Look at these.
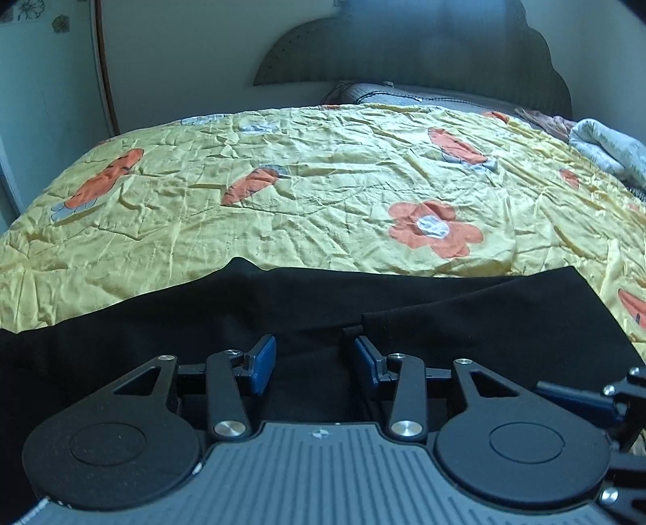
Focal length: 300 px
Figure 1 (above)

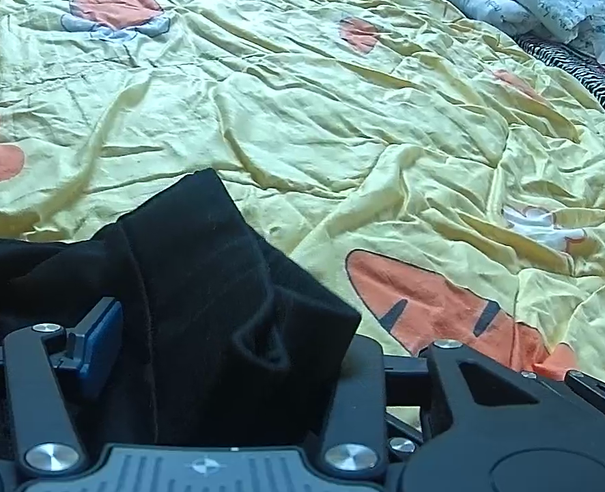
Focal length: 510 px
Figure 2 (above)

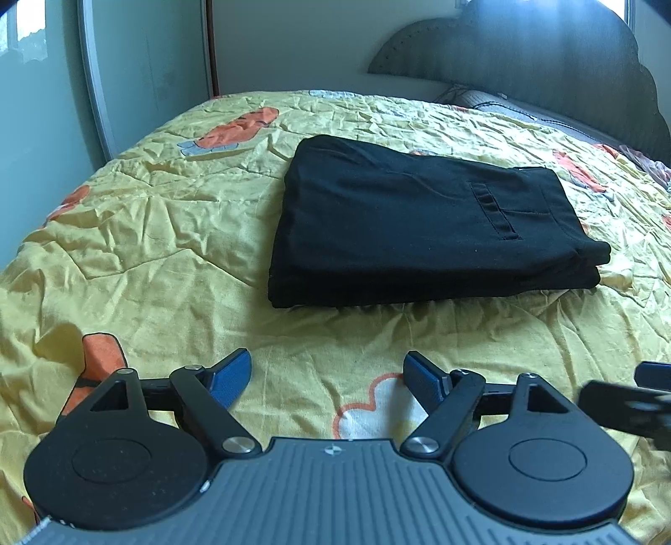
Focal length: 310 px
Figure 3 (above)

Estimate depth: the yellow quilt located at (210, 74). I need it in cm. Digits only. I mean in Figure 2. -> 37.1
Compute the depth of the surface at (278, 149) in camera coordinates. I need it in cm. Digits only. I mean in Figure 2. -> 32.4
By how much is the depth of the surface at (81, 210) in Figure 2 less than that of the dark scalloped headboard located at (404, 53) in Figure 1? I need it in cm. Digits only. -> 85.8
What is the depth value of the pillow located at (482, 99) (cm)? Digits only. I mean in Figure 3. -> 93.8
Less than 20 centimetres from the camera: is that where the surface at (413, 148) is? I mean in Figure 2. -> No
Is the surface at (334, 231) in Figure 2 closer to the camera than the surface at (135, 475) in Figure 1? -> No
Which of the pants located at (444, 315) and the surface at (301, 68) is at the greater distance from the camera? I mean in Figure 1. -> surface at (301, 68)
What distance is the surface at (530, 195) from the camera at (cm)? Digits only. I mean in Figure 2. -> 36.6
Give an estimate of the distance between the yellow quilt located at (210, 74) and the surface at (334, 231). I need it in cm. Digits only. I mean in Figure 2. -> 17.8
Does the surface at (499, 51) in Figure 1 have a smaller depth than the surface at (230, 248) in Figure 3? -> No
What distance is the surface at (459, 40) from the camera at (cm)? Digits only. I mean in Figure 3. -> 97.1
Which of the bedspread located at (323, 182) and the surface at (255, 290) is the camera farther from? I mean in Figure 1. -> bedspread located at (323, 182)
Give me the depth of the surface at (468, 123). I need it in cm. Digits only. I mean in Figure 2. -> 41.3
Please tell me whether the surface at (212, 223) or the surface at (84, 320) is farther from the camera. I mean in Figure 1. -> surface at (212, 223)
